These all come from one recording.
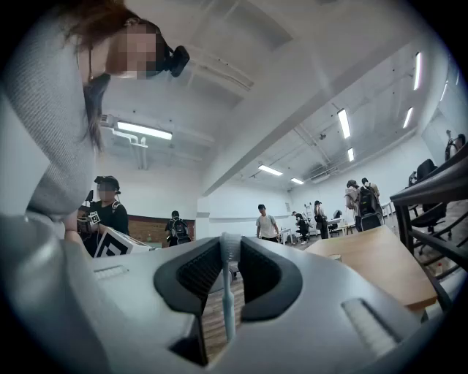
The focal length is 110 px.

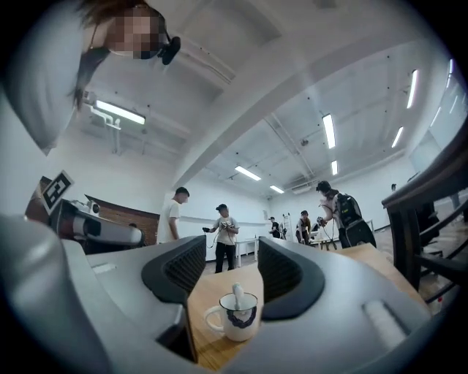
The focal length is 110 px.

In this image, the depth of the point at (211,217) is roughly 3.17 m.
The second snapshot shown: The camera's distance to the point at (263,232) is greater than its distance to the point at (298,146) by 1.48 m.
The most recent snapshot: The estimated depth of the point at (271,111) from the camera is 0.92 m.
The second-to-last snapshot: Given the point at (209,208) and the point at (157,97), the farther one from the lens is the point at (209,208).
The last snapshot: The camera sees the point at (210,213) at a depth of 3.18 m.
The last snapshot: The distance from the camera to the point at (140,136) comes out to 2.05 m.
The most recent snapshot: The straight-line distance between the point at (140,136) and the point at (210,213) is 2.77 m.
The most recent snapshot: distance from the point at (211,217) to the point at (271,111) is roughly 2.99 m
